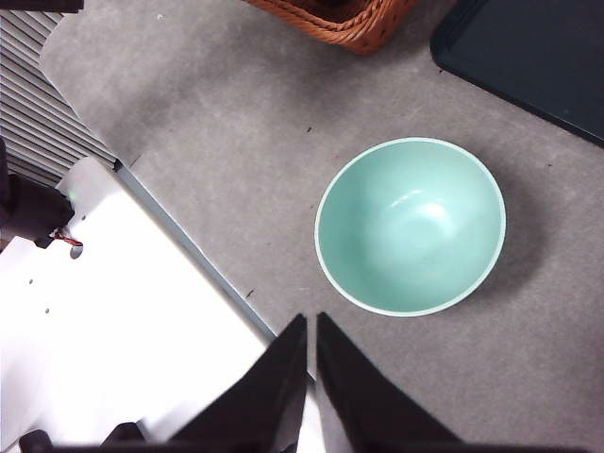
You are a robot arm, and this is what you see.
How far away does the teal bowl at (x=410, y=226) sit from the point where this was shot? Approximately 322 mm.
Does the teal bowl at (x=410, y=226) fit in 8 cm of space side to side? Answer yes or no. No.
